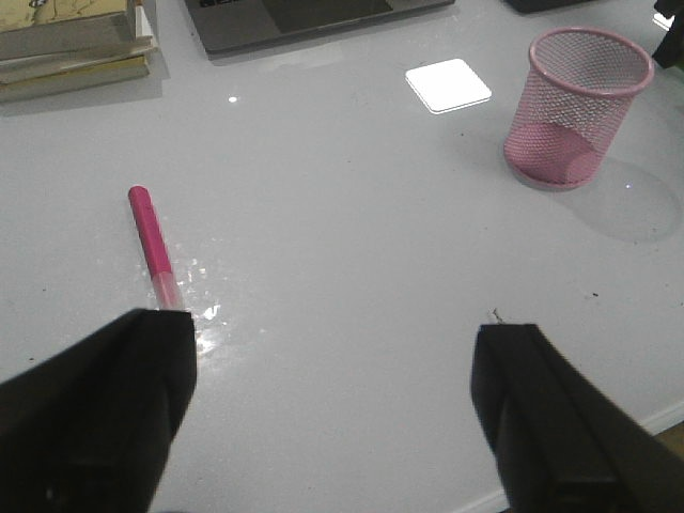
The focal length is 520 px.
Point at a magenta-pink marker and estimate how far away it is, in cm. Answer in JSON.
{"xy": [153, 244], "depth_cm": 39.1}
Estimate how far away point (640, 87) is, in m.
0.370
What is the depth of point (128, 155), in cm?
47.1
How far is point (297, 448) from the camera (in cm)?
31.1
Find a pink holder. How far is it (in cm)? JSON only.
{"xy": [577, 105], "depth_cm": 37.8}
